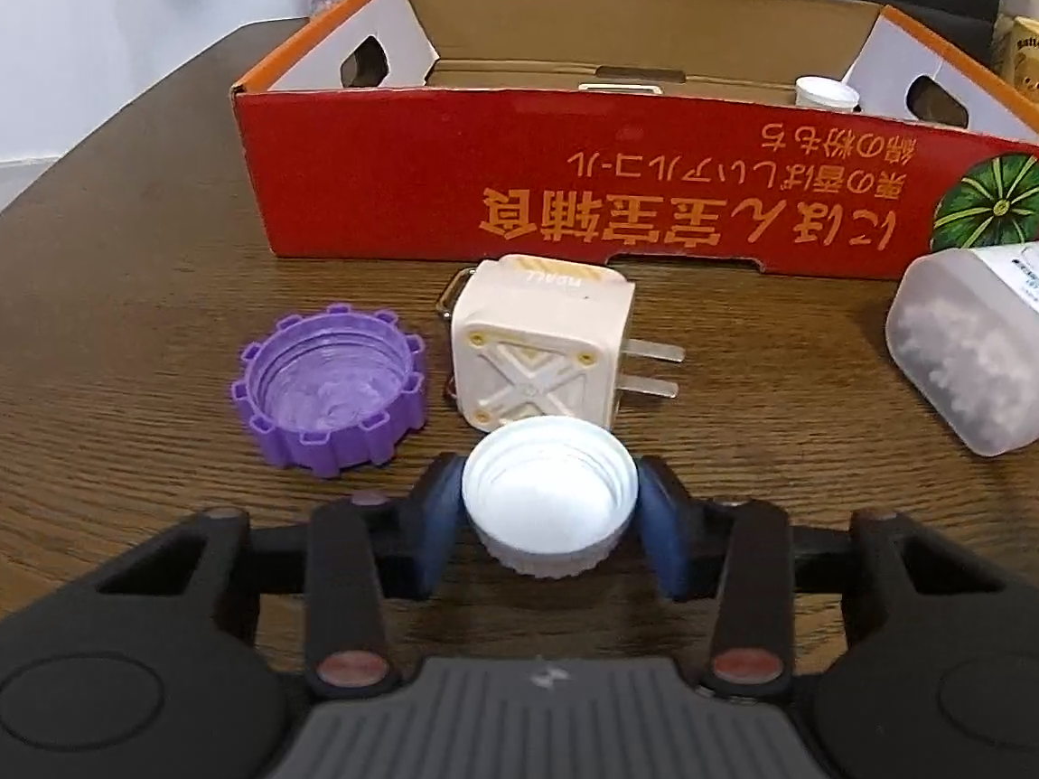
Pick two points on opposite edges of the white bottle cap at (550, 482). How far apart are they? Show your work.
Actual span ≈ 3.5 cm
Edge pixels: (550, 417), (550, 577)
Span in pixels = 577 - 417 = 160 px
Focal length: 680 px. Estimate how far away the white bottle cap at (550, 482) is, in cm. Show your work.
Distance from the camera = focal length * actual span / span in pixels = 680 * 3.5 / 160 = 14.9 cm
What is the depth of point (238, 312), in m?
0.228
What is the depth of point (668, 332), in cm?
22.3
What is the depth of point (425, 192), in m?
0.232
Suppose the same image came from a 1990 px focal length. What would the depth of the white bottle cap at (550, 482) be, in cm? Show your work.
Distance from the camera = focal length * actual span / span in pixels = 1990 * 3.5 / 160 = 43.5 cm
